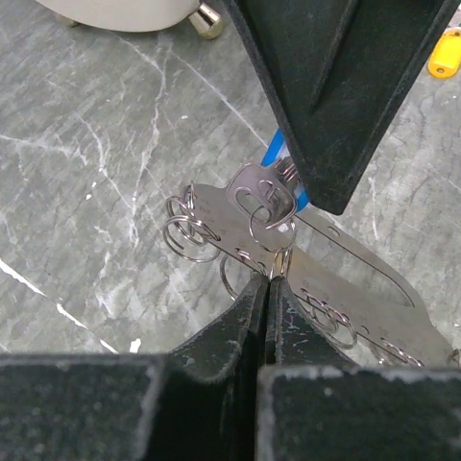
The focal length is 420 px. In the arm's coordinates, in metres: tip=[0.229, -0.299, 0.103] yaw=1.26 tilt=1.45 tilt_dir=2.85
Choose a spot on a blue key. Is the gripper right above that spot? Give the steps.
Blue key: pixel (273, 154)
Spot straight below the gripper: (297, 351)
Error right in the image ~ 0.003 m
Error up in the image ~ 0.037 m
Image right, in the arm's axes = (cos(yaw), sin(yaw)) = (cos(1.26), sin(1.26)) = (0.306, 0.952)
Image up, in the arm's axes = (-sin(yaw), cos(yaw)) = (-0.952, 0.306)
Move = error right * image right + error up * image up = 0.003 * (0.306, 0.952) + 0.037 * (-0.952, 0.306) = (-0.034, 0.014) m
Goal = tip + move = (0.229, -0.299) + (-0.034, 0.014) = (0.195, -0.285) m
Length of the move = sqrt((-0.034)**2 + 0.014**2) = 0.037 m
Lined up (within 0.02 m)? 0.037 >= 0.02, so no
